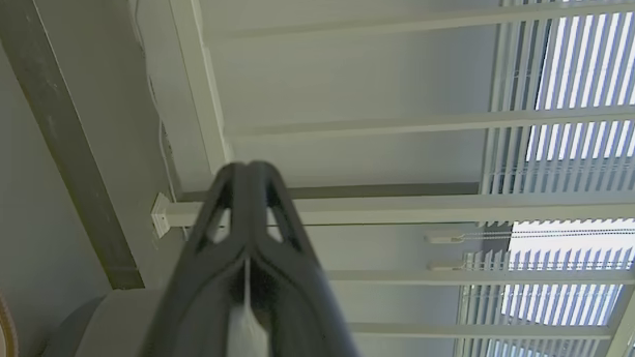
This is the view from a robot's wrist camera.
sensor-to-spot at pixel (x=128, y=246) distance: 87.2 cm
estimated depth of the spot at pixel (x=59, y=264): 75.6 cm
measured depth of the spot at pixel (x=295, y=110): 98.7 cm
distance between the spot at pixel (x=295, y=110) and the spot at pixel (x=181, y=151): 28.4 cm
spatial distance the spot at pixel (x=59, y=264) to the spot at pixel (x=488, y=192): 80.3 cm
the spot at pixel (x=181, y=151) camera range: 108.3 cm
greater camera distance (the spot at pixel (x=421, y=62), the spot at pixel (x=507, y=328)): the spot at pixel (x=507, y=328)
